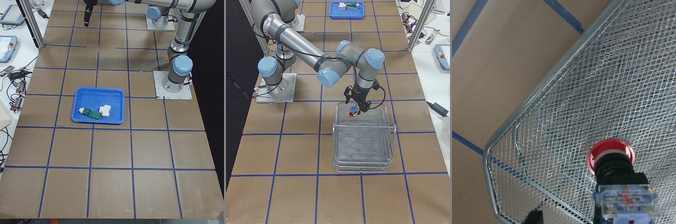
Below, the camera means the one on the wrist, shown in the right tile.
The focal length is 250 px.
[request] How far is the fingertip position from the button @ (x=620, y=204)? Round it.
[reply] 1cm.
